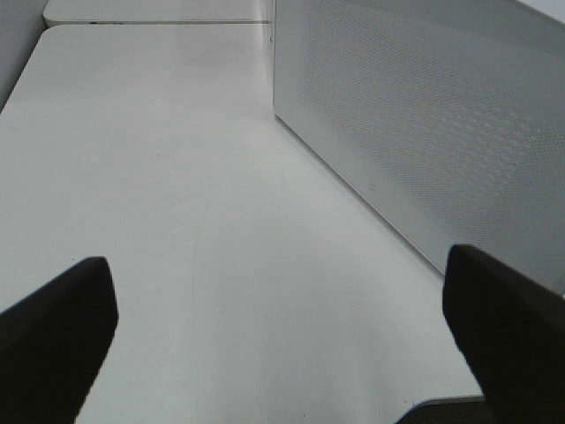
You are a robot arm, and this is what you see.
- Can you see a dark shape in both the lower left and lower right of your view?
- Yes, there is a dark shape on each side.
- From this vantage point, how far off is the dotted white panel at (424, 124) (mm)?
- roughly 339mm
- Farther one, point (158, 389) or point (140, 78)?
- point (140, 78)
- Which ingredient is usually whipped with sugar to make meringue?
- Egg whites
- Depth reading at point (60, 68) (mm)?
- roughly 612mm
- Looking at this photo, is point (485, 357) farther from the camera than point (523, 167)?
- nope
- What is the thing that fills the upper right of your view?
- It is a grey-white upright panel covered in a fine dotted texture.
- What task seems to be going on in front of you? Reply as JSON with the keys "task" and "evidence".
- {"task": "unclear", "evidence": "no object is being held or handled, and only plain pale surfaces and dark gripper fingers are in view"}
